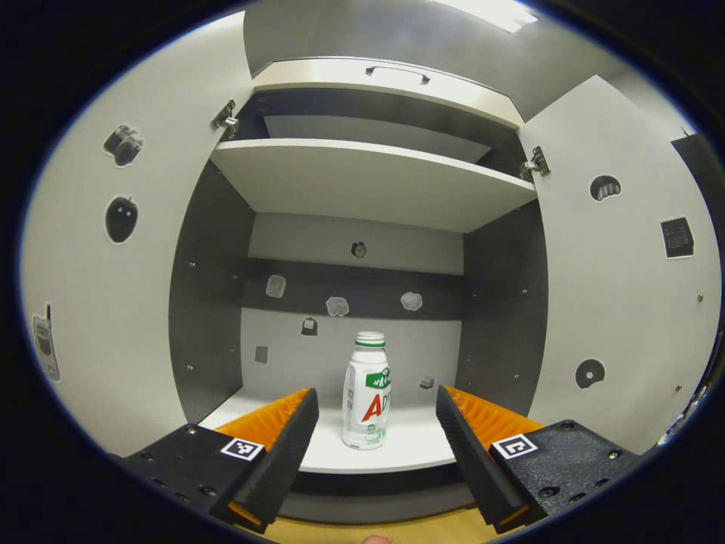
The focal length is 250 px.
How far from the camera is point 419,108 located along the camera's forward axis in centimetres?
32.2

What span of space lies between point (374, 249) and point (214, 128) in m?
0.409

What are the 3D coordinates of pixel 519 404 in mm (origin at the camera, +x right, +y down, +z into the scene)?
(242, 238, 263)

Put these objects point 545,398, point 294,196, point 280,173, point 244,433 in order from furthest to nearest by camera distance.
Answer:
1. point 294,196
2. point 280,173
3. point 545,398
4. point 244,433

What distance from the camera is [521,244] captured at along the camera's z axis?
1.108 feet

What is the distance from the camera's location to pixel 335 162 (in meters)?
0.293

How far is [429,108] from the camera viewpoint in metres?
0.317

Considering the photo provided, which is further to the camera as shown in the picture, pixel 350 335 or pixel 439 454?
pixel 350 335

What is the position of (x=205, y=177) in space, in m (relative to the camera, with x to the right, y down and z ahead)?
(-0.218, -0.146, 0.255)

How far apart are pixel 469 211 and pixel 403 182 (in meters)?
0.156

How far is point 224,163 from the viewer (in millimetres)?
277

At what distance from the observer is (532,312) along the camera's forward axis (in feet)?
0.961

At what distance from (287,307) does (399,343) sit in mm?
256

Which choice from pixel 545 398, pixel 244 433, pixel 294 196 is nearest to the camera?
pixel 244 433

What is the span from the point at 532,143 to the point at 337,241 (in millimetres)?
443

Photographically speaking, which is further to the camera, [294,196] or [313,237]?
[313,237]

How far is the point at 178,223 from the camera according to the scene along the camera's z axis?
0.204m

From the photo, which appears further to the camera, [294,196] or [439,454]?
[294,196]

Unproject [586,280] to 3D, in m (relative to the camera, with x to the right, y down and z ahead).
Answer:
(0.261, 0.011, 0.191)

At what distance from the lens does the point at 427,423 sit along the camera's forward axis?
347mm

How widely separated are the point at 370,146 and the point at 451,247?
364 mm

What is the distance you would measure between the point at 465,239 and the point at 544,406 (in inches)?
17.72

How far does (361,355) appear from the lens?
10.90 inches
